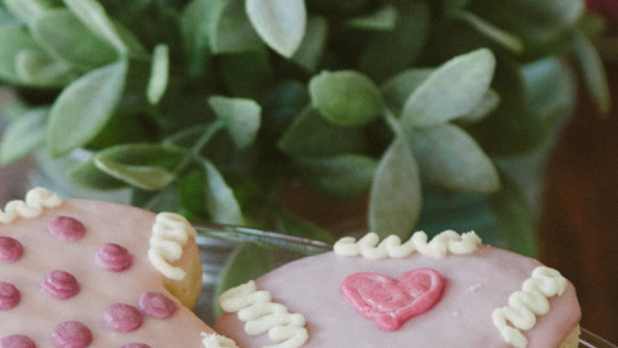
The straight-line distance between the pink onesie-shaped cookie at pixel 77,335 and the pink heart icing detail at pixel 393,296 is 74 millimeters.
Taking depth into account, the white swirl icing at pixel 409,246 and the spot at pixel 148,21 are 127 millimeters apart.
Measured from the camera, the spot at pixel 148,21 sits behind the white swirl icing at pixel 409,246 by 88 millimeters.
The depth of the pink onesie-shaped cookie at pixel 77,335 is 435 millimeters.
The distance from the camera to the spot at pixel 585,265 exceeds that to the spot at pixel 478,284 by 224 millimeters.
